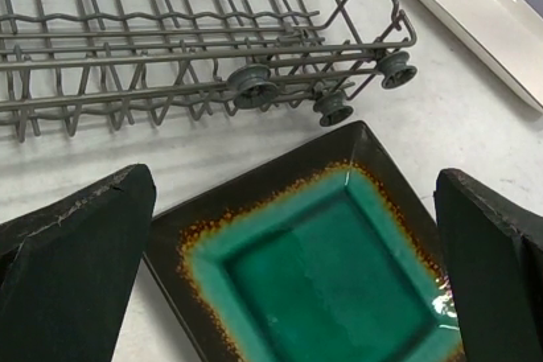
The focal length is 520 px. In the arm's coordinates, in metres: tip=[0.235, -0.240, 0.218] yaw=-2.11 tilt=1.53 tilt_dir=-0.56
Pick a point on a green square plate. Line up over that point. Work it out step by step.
Green square plate: pixel (326, 301)
Where the gripper would land: (137, 340)
Offset right in the image ≈ 0.116 m
Offset up in the image ≈ 0.036 m
Image right, in the arm's axes = (cos(yaw), sin(yaw)) = (cos(-2.11), sin(-2.11)) = (-0.513, -0.858)
Image up, in the arm's axes = (-sin(yaw), cos(yaw)) = (0.858, -0.513)
Move = offset right · image right + offset up · image up = 0.116 · (-0.513, -0.858) + 0.036 · (0.858, -0.513) = (-0.029, -0.118) m
New position = tip + move = (0.235, -0.240) + (-0.029, -0.118) = (0.206, -0.358) m
Length of the move = √((-0.029)² + (-0.118)²) = 0.122 m
Lined up before the move (within 0.02 m)? 0.122 ≥ 0.02, so no
